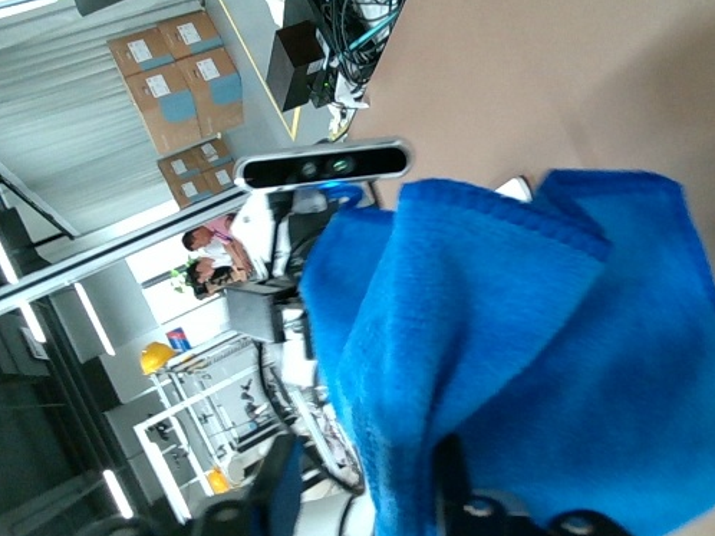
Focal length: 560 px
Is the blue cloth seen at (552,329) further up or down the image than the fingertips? In the image, the blue cloth seen at (552,329) appears further up.
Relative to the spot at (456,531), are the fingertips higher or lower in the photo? The fingertips are higher in the photo.
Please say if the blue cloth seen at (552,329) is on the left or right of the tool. From what I can see, right.
